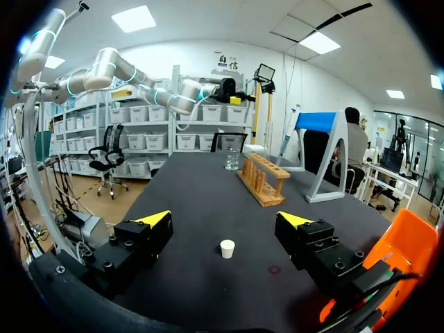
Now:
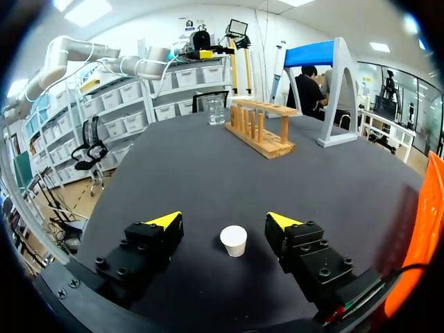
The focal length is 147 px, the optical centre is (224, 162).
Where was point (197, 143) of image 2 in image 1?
[213, 184]
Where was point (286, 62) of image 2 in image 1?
[297, 124]
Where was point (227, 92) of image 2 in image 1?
[246, 135]
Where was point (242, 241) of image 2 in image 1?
[232, 247]
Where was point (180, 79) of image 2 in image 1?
[206, 113]
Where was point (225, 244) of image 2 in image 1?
[222, 247]
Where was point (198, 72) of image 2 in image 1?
[223, 110]
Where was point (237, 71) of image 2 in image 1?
[259, 115]
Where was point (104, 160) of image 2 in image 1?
[118, 168]
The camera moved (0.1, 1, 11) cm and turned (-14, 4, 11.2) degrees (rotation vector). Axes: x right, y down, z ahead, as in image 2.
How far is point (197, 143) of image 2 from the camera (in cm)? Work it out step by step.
In image 1: (213, 184)
Lens distortion: small
With the camera's turn undone = (213, 184) rotated by (14, -4, -11.2) degrees = (204, 151)
Disparity in y = 151 - 143 = 8 px, too small to triangulate
Depth by eye: about 35.3 cm
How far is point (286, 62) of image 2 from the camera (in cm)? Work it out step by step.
In image 1: (297, 124)
Lens distortion: too large to triangulate
Depth by eye: about 38.9 cm
